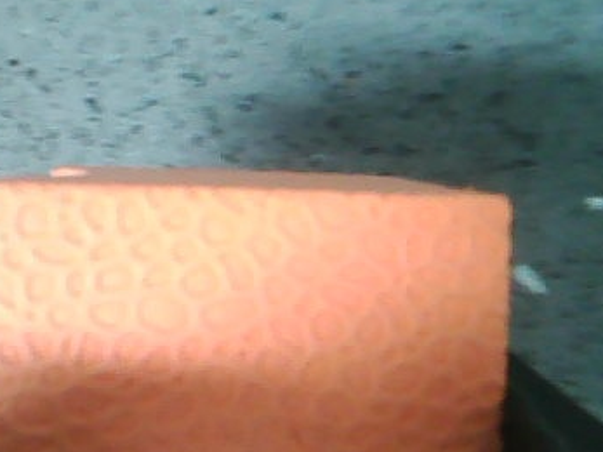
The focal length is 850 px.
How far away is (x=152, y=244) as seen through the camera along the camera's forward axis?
0.085m

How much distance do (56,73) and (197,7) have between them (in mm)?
36

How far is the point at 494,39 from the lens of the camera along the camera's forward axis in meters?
0.183

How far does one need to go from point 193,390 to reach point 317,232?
20 millimetres

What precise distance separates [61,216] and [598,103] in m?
0.132

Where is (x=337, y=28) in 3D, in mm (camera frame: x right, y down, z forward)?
(8, -43, 186)

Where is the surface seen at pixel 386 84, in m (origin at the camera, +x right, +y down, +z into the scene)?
(0.018, -0.031, 0.185)

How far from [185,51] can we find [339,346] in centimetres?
11.8

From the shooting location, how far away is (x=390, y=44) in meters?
0.185

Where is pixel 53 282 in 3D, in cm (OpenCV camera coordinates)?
(-2.5, 0.6, 8.4)

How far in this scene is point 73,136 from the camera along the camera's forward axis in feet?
0.630

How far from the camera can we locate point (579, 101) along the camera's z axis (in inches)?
7.16

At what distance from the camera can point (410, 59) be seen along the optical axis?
0.605 ft

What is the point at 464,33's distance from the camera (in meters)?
0.184

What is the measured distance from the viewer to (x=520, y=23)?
0.599 feet

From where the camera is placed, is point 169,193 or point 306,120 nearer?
point 169,193

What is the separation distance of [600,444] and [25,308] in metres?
0.057

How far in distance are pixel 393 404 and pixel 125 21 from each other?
0.427ft

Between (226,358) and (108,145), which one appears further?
(108,145)

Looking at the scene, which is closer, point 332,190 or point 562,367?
point 332,190

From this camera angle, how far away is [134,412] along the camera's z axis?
0.084m
